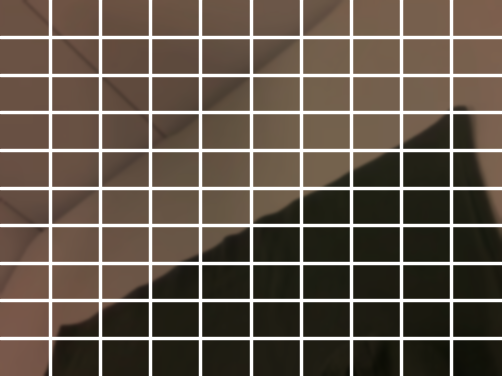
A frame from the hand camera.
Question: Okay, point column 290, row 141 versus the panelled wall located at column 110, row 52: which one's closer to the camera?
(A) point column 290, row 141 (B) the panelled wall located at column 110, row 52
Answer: (A) point column 290, row 141

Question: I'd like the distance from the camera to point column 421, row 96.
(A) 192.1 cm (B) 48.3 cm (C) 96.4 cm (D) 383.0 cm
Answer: (B) 48.3 cm

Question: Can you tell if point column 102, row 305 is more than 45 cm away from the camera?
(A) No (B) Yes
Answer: (B) Yes

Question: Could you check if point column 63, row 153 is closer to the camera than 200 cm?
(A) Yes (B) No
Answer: (A) Yes

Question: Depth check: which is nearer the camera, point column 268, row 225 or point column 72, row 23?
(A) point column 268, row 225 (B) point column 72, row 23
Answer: (A) point column 268, row 225

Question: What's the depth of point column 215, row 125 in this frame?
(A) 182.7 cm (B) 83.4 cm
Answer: (B) 83.4 cm

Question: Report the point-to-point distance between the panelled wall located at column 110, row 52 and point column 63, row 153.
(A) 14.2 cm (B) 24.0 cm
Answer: (B) 24.0 cm

